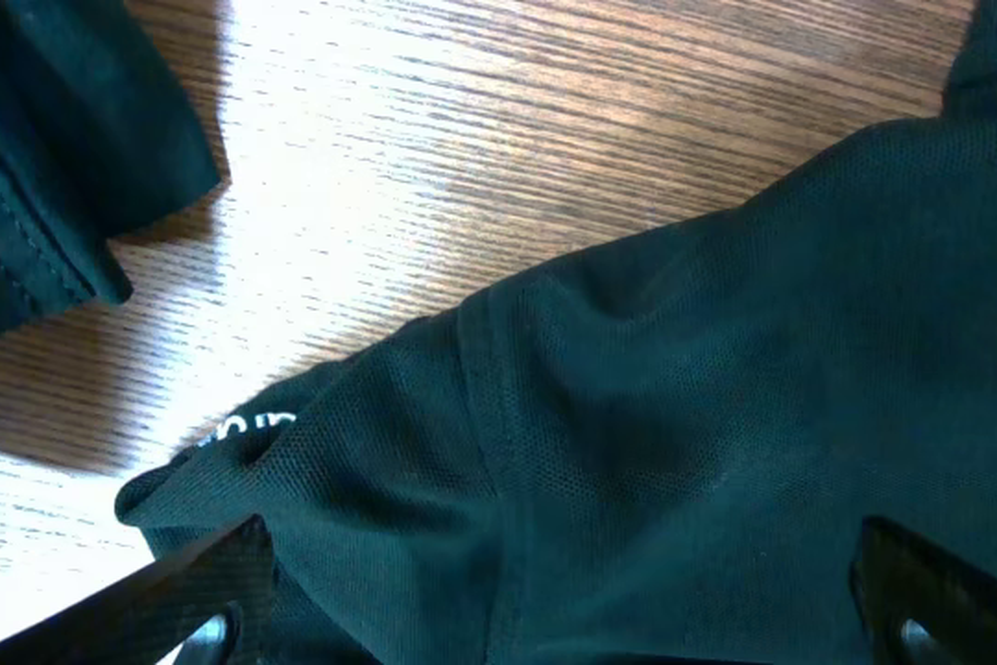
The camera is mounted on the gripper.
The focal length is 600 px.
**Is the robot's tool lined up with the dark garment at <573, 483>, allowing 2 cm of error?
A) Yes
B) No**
A)

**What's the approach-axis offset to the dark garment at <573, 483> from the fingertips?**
2.5 cm

